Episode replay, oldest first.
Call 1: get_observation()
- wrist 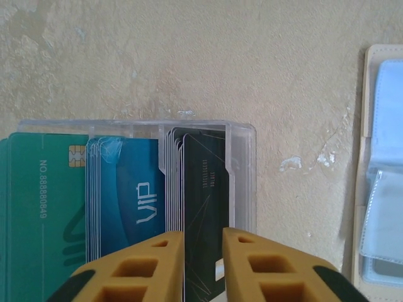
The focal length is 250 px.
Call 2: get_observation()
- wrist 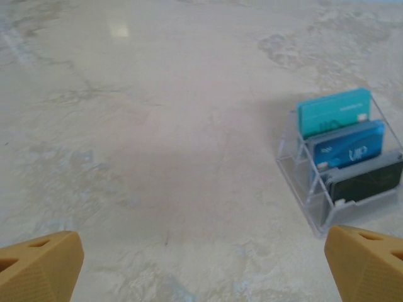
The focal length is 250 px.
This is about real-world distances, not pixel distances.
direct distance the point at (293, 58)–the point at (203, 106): 7 inches.
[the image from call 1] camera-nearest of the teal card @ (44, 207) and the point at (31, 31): The teal card @ (44, 207).
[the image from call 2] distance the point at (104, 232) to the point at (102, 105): 6 inches.
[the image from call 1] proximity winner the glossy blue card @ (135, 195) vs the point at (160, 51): The glossy blue card @ (135, 195).
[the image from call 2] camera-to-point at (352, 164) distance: 10 inches.
